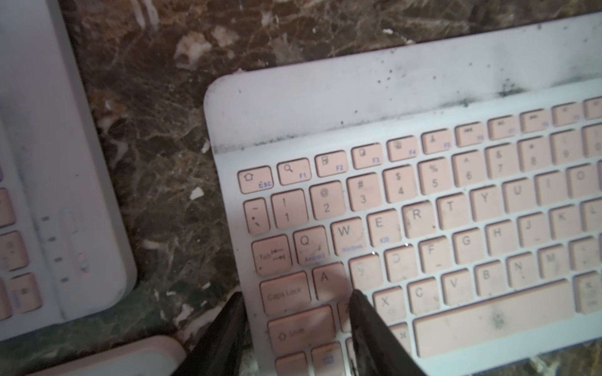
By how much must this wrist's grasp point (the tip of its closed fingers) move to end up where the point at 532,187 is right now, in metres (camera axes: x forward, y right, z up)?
(0.000, 0.107, 0.049)

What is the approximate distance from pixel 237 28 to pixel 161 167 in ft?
0.214

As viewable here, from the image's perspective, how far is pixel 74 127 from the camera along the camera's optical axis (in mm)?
83

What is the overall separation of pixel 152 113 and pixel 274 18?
0.065m

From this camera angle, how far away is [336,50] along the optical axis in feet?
0.312

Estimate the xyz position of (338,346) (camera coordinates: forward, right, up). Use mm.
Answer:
(91, 18, -66)

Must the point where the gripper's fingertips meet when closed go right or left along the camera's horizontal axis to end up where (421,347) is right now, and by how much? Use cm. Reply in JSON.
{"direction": "right", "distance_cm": 5.5}

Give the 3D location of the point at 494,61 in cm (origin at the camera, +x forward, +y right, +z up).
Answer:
(9.5, 8.9, 5.1)

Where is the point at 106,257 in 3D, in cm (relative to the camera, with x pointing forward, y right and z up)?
(8.5, -7.6, -2.8)

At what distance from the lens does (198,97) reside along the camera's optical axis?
9.1 centimetres

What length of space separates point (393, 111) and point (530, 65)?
69 millimetres

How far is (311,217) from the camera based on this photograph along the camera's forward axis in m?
0.089

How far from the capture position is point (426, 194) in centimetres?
9.2

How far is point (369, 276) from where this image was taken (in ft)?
0.299

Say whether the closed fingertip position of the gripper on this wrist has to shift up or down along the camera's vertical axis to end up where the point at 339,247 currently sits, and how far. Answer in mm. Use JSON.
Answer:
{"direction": "up", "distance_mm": 25}

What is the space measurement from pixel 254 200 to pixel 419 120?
0.078 m

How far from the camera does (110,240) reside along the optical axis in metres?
0.085

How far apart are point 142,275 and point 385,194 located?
11.1 centimetres

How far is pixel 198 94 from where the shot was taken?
0.091 metres

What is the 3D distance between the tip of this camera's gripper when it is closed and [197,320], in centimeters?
4.6

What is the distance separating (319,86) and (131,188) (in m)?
0.090

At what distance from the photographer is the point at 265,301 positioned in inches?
3.48
